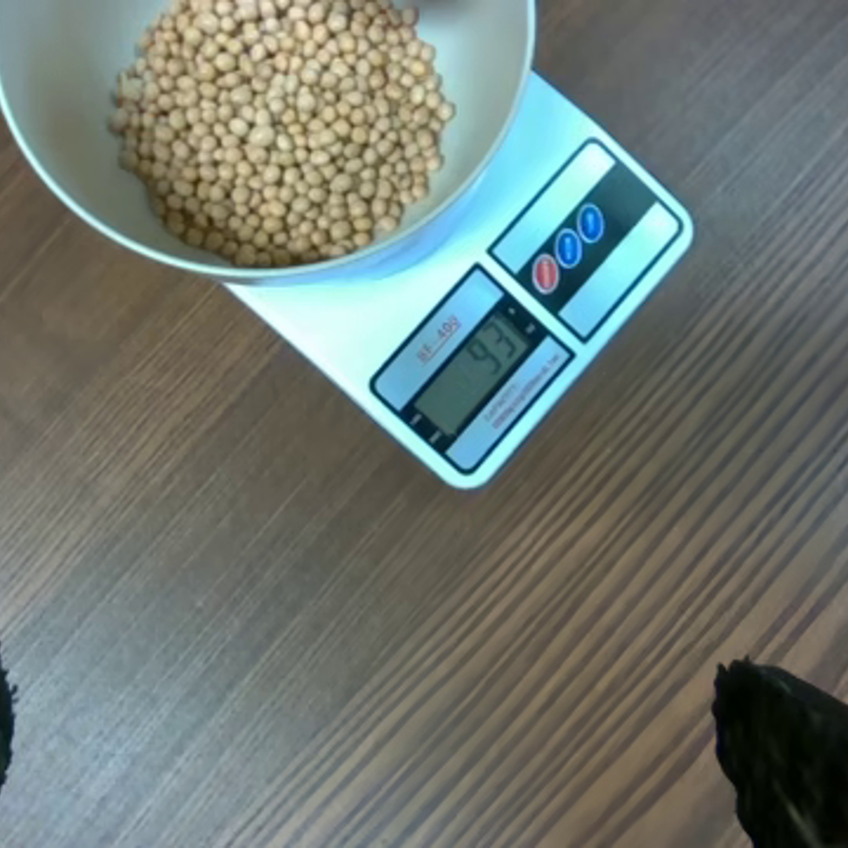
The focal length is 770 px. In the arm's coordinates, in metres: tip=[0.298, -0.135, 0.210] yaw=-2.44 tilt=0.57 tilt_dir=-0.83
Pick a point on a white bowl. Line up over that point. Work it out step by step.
White bowl: pixel (60, 38)
Spot straight below the gripper: (395, 569)
Offset right in the image ≈ -0.111 m
Offset up in the image ≈ 0.179 m
Image right, in the arm's axes = (cos(yaw), sin(yaw)) = (cos(-2.44), sin(-2.44)) = (-0.764, -0.645)
Image up, in the arm's axes = (-sin(yaw), cos(yaw)) = (0.645, -0.764)
Move = offset right · image right + offset up · image up = -0.111 · (-0.764, -0.645) + 0.179 · (0.645, -0.764) = (0.200, -0.065) m
Goal = tip + move = (0.298, -0.135) + (0.200, -0.065) = (0.498, -0.200) m
Distance to move = √(0.200² + (-0.065)²) = 0.210 m
Lined up before the move (within 0.02 m)? 0.210 ≥ 0.02, so no
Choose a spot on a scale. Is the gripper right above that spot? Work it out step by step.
Scale: pixel (458, 338)
Spot straight below the gripper: (395, 569)
Offset right in the image ≈ 0.025 m
Offset up in the image ≈ 0.093 m
Image right, in the arm's axes = (cos(yaw), sin(yaw)) = (cos(-2.44), sin(-2.44)) = (-0.764, -0.645)
Image up, in the arm's axes = (-sin(yaw), cos(yaw)) = (0.645, -0.764)
Move = offset right · image right + offset up · image up = 0.025 · (-0.764, -0.645) + 0.093 · (0.645, -0.764) = (0.041, -0.087) m
Goal = tip + move = (0.298, -0.135) + (0.041, -0.087) = (0.339, -0.222) m
Distance to move = √(0.041² + (-0.087)²) = 0.096 m
Lined up (within 0.02 m)? 0.096 ≥ 0.02, so no
